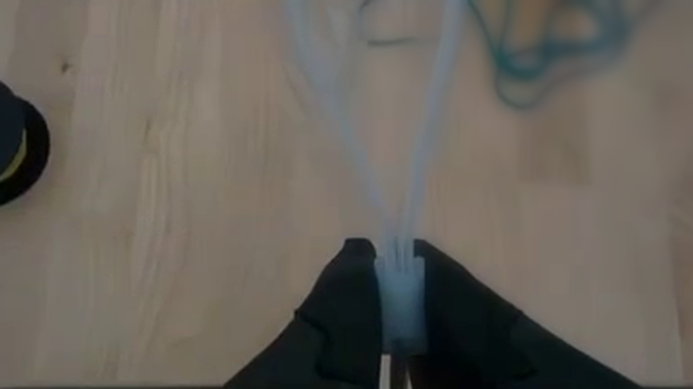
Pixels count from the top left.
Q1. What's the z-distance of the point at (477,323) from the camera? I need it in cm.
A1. Depth: 7.3 cm.

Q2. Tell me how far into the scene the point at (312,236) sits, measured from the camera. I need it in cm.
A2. It's roughly 32.5 cm from the lens.

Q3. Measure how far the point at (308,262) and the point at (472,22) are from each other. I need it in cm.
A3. 17.7 cm

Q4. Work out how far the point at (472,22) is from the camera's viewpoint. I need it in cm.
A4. 35.6 cm or so.

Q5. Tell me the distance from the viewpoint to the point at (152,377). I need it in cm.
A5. Looks like 30.6 cm.

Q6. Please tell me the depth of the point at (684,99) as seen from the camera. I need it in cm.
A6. Around 35.1 cm.

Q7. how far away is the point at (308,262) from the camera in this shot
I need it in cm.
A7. About 32.2 cm from the camera.

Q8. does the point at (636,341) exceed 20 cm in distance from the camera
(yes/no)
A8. yes

